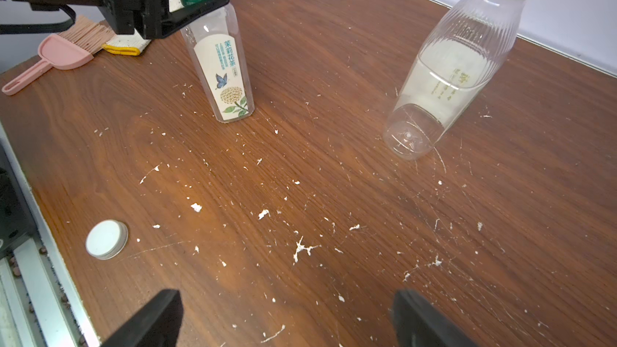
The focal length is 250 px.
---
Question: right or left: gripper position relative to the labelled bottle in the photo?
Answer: left

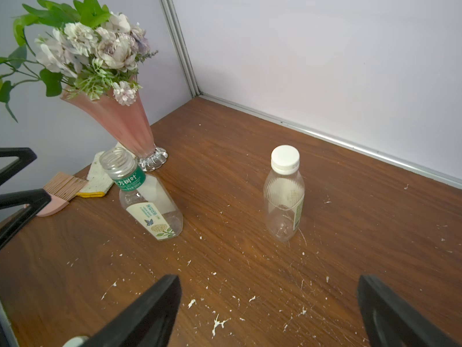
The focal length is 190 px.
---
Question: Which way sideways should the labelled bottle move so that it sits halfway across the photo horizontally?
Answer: right

